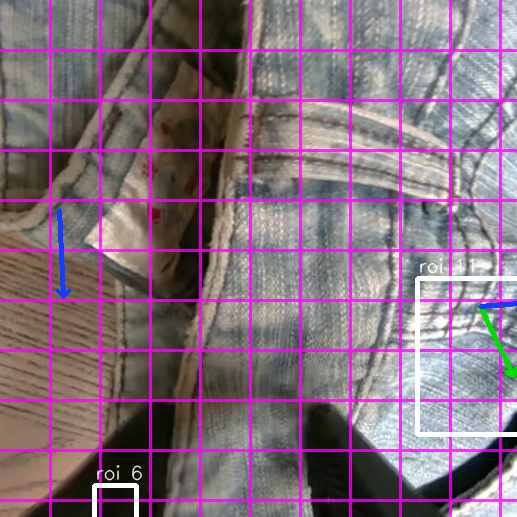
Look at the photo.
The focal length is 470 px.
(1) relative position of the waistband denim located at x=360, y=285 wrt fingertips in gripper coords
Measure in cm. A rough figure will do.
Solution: 3 centimeters right, 2 centimeters up, 2 centimeters forward.
